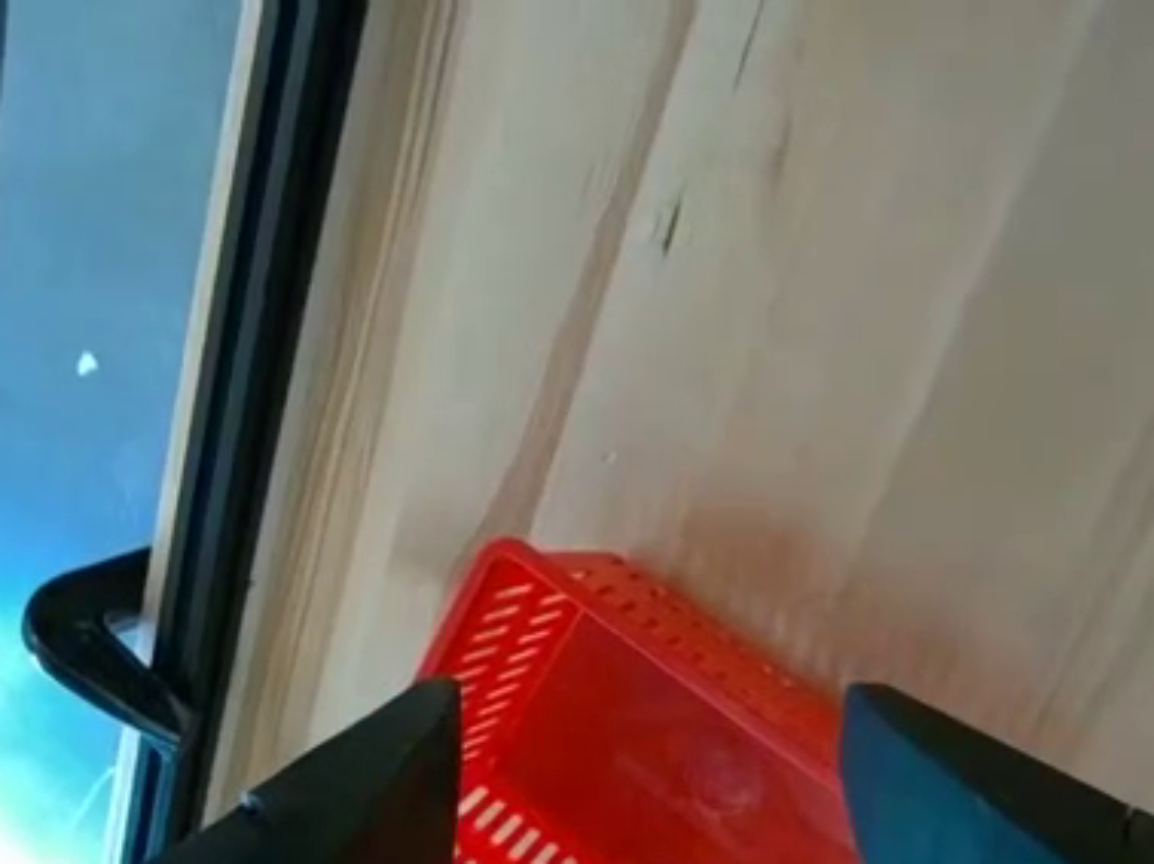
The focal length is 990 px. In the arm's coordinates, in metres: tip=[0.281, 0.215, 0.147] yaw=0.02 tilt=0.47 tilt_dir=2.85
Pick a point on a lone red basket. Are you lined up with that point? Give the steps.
Lone red basket: pixel (648, 810)
Where the gripper would land: (901, 515)
Offset right in the picture: about -0.068 m
Offset up in the picture: about -0.094 m
Picture right, in the arm's axes = (cos(yaw), sin(yaw)) = (cos(0.02), sin(0.02)) = (1.000, 0.020)
Picture up, in the arm's axes = (-sin(yaw), cos(yaw)) = (-0.020, 1.000)
Move = offset right * picture right + offset up * picture up = -0.068 * (1.000, 0.020) + (-0.094) * (-0.020, 1.000) = (-0.066, -0.095) m
Goal = tip + move = (0.281, 0.215) + (-0.066, -0.095) = (0.215, 0.120) m
Length of the move = sqrt((-0.066)^2 + (-0.095)^2) = 0.116 m
Lined up (within 0.02 m)? 0.116 >= 0.02, so no
